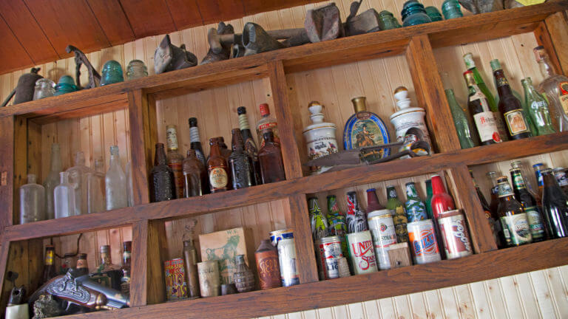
**Question:** What's the distance to the glass bottle at pixel column 249, row 143 from the camera position, in metres? Digits only.
**Answer:** 1.5

**Question:** I'd like the distance from the camera to the clear glass bottle at pixel column 52, row 180. In metres, please. Digits only.
**Answer:** 1.6

**Question:** Checking: how far is pixel column 549, row 87 from my camera right now, in metres? Digits only.
**Answer:** 1.5

**Question:** How far back from the lens is pixel column 510, row 222, in metres? Digits only.
**Answer:** 1.3

